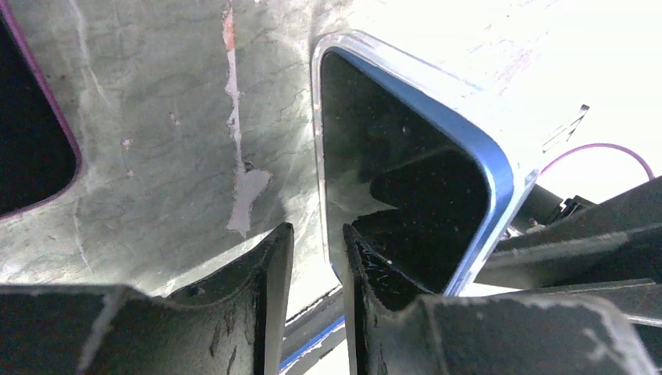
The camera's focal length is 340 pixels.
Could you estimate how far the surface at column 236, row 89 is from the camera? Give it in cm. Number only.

10.0

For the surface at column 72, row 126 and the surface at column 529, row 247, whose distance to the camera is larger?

surface at column 529, row 247

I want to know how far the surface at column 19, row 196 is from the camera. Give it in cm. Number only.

7.1

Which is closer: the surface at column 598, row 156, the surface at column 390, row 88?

surface at column 390, row 88

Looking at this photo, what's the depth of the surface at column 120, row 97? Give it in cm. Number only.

8.0

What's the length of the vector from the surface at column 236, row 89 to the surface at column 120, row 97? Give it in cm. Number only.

3.1

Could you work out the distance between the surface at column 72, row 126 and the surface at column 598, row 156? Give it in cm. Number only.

74.8

